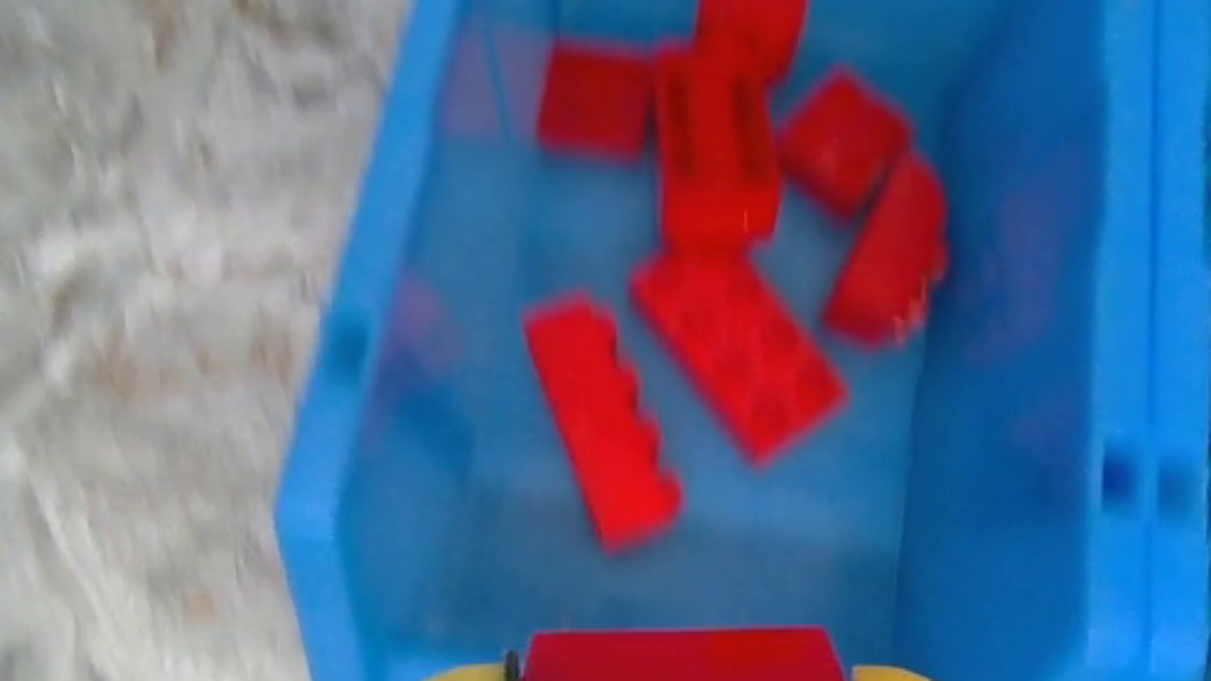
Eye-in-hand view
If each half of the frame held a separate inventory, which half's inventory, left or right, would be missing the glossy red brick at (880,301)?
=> left
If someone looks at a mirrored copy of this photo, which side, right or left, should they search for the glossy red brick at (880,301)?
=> left
